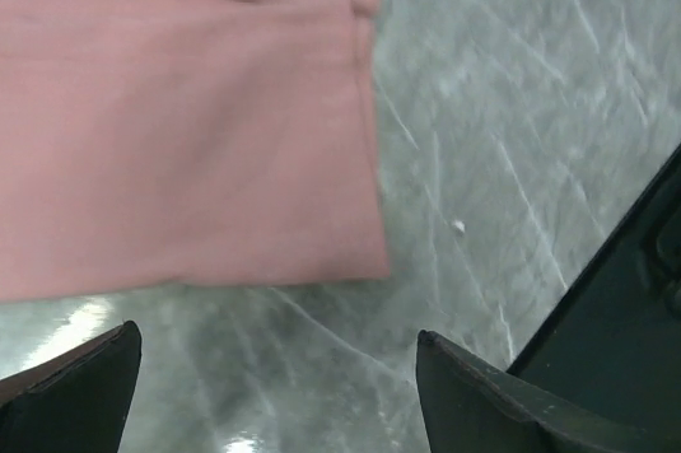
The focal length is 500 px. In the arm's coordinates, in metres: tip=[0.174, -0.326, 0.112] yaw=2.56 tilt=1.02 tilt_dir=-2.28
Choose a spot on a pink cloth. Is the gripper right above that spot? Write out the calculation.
Pink cloth: at (103, 131)
Spot straight below the gripper: (245, 341)
Error right in the picture ≈ -0.072 m
Error up in the picture ≈ 0.100 m
Picture right, in the arm's axes = (cos(yaw), sin(yaw)) = (cos(2.56), sin(2.56)) = (-0.836, 0.549)
Picture up, in the arm's axes = (-sin(yaw), cos(yaw)) = (-0.549, -0.836)
Move = error right × picture right + error up × picture up = -0.072 × (-0.836, 0.549) + 0.100 × (-0.549, -0.836) = (0.005, -0.123) m
New position = tip + move = (0.174, -0.326) + (0.005, -0.123) = (0.179, -0.449) m
Length of the move = √(0.005² + (-0.123)²) = 0.123 m
Lined up (within 0.02 m)? 0.123 ≥ 0.02, so no
